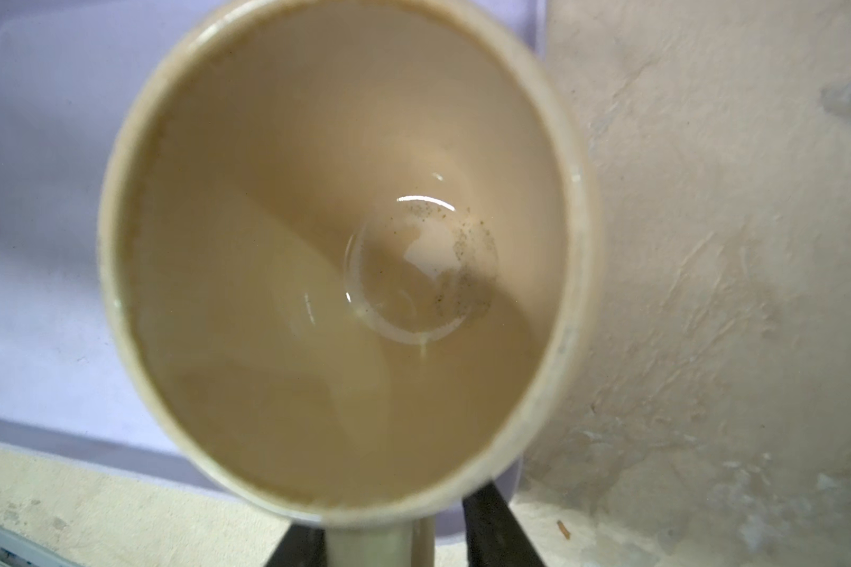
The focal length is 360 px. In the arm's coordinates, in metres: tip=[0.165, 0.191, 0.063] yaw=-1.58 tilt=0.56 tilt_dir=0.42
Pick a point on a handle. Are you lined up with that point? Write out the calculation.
Handle: pixel (380, 559)
Spot straight below the gripper: (400, 493)
Error right in the picture ≈ 0.004 m
Error up in the picture ≈ 0.003 m
Picture right, in the arm's axes = (cos(yaw), sin(yaw)) = (cos(-1.58), sin(-1.58)) = (-0.009, -1.000)
Picture up, in the arm's axes = (-sin(yaw), cos(yaw)) = (1.000, -0.009)
Move = error right · picture right + error up · picture up = 0.004 · (-0.009, -1.000) + 0.003 · (1.000, -0.009) = (0.003, -0.004) m
Target = tip + move = (0.165, 0.191) + (0.003, -0.004) = (0.168, 0.187) m
Distance to move = √(0.003² + (-0.004)²) = 0.005 m
Lined up (within 0.02 m)? 0.005 < 0.02, so yes
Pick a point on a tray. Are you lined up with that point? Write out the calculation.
Tray: pixel (56, 48)
Spot straight below the gripper: (400, 493)
Error right in the picture ≈ -0.200 m
Error up in the picture ≈ 0.174 m
Picture right, in the arm's axes = (cos(yaw), sin(yaw)) = (cos(-1.58), sin(-1.58)) = (-0.009, -1.000)
Picture up, in the arm's axes = (-sin(yaw), cos(yaw)) = (1.000, -0.009)
Move = error right · picture right + error up · picture up = -0.200 · (-0.009, -1.000) + 0.174 · (1.000, -0.009) = (0.176, 0.198) m
Target = tip + move = (0.165, 0.191) + (0.176, 0.198) = (0.341, 0.389) m
Distance to move = √(0.176² + 0.198²) = 0.265 m
Lined up (within 0.02 m)? 0.265 ≥ 0.02, so no
